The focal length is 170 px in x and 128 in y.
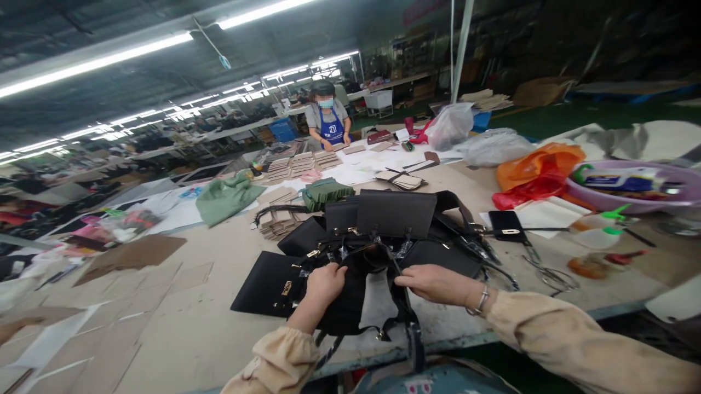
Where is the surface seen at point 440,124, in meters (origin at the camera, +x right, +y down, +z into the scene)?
(0.598, -0.652, 1.068)

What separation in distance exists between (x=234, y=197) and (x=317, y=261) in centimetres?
91.6

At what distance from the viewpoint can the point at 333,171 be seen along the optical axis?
4.260 ft

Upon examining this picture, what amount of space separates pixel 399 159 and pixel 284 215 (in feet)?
2.975

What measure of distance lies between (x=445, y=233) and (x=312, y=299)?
46.0cm

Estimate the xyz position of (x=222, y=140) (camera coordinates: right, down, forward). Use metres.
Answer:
(-4.010, -2.639, 5.506)

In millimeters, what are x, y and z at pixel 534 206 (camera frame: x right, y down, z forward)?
(719, 20, 645)

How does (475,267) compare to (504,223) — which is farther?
(504,223)

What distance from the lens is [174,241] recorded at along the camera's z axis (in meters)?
1.036

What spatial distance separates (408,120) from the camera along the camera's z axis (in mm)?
1400

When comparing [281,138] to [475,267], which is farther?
[281,138]

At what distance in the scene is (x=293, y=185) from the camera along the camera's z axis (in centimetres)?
122.7

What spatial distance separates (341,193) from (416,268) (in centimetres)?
61.8

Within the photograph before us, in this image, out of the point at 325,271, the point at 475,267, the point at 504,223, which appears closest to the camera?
the point at 325,271

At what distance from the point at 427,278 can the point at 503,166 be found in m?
0.878

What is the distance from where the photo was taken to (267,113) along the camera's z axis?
425.0 centimetres

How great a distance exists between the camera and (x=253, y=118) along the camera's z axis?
4134 mm

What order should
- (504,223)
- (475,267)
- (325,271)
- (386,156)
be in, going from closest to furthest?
(325,271) → (475,267) → (504,223) → (386,156)

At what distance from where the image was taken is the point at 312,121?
59.44 inches

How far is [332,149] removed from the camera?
1.588 metres

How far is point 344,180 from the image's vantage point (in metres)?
1.123

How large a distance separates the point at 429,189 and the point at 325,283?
2.506 feet
